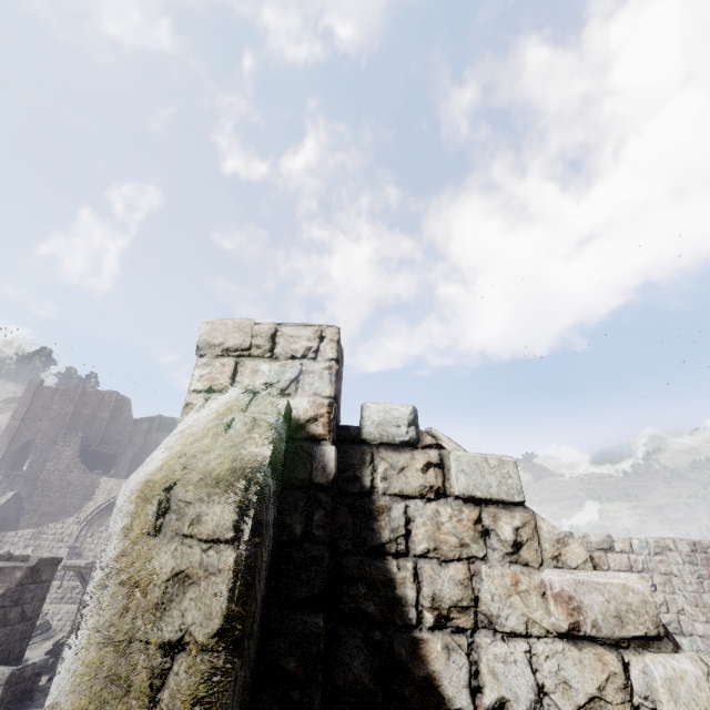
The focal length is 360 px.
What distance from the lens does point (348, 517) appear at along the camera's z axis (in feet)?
9.05

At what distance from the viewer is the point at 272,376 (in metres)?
3.08

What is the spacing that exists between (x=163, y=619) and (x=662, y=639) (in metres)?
3.12

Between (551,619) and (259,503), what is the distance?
222 cm

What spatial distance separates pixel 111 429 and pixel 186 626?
57.4 m

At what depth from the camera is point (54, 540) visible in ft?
87.9

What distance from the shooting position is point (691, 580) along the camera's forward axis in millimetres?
9922

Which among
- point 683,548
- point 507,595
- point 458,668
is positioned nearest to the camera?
point 458,668

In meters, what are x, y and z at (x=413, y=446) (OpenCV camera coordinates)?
(0.49, 0.77, 2.99)

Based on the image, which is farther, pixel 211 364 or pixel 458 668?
pixel 211 364

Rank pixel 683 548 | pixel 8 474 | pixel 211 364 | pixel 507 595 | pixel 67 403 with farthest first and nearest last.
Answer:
pixel 67 403 → pixel 8 474 → pixel 683 548 → pixel 211 364 → pixel 507 595

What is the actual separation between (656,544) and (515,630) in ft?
39.6

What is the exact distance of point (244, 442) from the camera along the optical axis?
2260mm

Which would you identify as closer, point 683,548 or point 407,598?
point 407,598

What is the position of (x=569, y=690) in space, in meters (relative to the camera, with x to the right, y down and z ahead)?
(1.37, 2.15, 2.27)

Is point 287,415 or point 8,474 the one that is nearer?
point 287,415

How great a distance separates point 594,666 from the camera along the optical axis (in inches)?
91.8

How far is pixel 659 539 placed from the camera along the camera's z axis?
10.7 meters

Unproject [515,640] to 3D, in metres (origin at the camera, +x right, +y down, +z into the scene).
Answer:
(1.08, 1.92, 2.39)

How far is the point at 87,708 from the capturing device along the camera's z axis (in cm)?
131

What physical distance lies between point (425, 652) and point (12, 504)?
41.3 meters

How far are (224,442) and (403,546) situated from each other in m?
1.56

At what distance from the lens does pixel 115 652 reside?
139 cm
